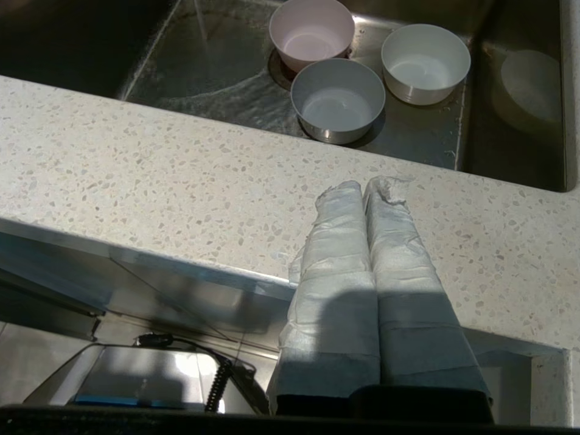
Would a 20 cm slot accommodate the white bowl at (426, 58) widthwise?
Answer: yes
